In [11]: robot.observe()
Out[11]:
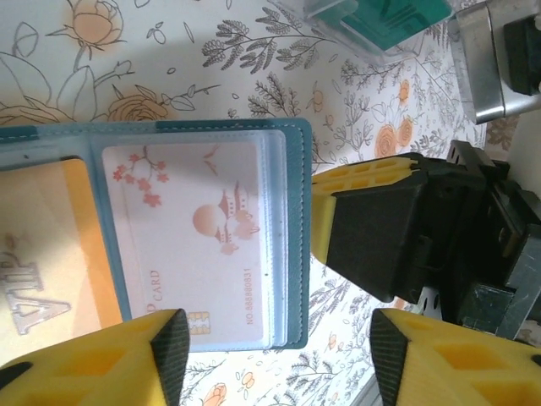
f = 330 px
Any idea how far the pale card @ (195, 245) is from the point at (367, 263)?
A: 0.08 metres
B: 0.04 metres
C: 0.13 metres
A
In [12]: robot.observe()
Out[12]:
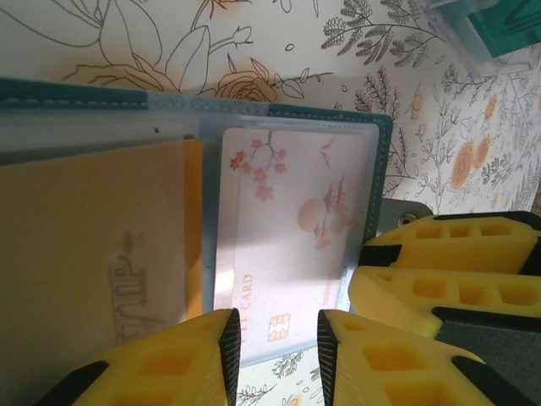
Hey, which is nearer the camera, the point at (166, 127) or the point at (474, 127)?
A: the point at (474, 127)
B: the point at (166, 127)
B
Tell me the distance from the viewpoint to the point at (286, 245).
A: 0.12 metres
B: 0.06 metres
A
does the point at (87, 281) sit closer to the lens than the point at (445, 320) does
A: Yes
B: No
A
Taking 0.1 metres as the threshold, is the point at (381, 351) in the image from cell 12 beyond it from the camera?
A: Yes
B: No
B
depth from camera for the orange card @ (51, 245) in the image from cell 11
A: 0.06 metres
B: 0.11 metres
B
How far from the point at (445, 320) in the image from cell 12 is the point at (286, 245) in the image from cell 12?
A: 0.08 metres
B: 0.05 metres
B
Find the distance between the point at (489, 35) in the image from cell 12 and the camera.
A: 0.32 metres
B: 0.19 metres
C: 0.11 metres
B
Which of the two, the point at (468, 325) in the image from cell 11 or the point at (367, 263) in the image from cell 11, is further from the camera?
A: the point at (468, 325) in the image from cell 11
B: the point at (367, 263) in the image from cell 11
B
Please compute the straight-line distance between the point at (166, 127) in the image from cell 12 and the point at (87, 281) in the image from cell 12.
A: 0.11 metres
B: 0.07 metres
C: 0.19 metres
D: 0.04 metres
D
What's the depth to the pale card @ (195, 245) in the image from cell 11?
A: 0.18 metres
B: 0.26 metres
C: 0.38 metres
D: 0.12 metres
D
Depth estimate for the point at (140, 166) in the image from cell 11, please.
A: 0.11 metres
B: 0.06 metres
A
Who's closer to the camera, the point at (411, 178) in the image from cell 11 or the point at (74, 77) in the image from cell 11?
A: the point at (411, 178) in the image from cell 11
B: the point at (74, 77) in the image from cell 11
B
